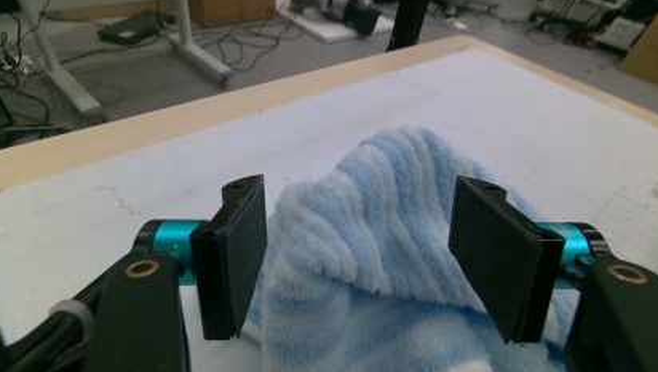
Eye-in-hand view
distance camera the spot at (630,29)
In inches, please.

100.1 in

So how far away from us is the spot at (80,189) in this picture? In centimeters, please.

23.0 cm

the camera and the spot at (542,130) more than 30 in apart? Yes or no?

No

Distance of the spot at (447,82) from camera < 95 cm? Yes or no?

Yes

